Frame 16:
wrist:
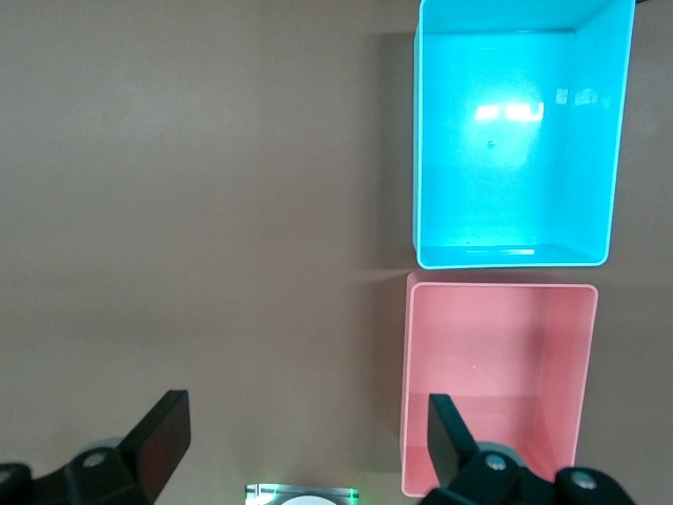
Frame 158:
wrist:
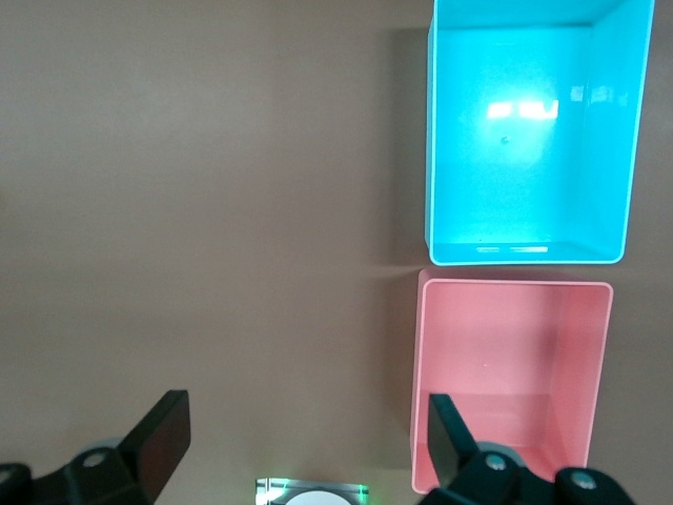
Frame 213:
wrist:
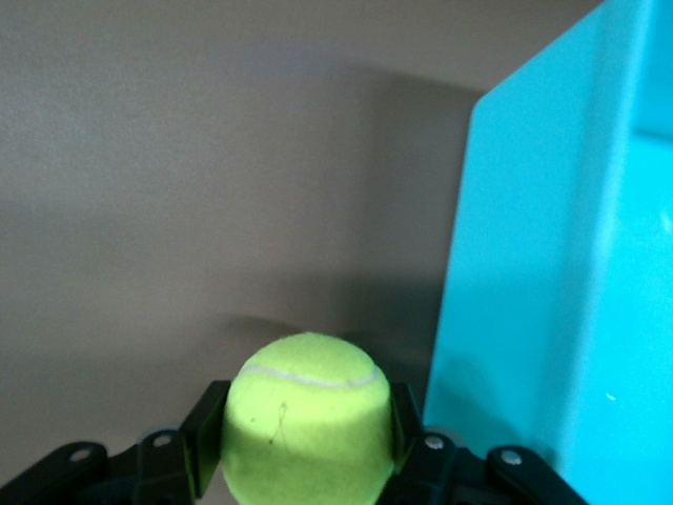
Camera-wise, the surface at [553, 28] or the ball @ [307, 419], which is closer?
the ball @ [307, 419]
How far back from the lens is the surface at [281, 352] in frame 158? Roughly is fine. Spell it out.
sixty-five centimetres
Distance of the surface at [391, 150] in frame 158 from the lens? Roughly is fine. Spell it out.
fifty-eight centimetres
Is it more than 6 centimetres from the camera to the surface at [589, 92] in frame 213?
yes
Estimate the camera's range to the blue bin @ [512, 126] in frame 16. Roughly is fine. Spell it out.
fifty-seven centimetres
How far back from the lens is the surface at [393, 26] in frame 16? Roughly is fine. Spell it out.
fifty-five centimetres
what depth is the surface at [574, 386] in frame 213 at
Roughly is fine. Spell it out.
eleven centimetres
